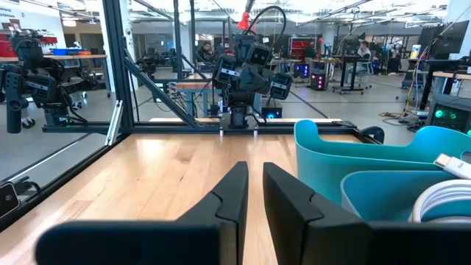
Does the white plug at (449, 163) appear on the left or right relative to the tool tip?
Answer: right
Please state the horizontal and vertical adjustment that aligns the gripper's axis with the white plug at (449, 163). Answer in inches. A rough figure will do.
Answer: 9 to the right, 3 down
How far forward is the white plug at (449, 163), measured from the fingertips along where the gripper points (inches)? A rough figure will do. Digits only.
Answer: 5
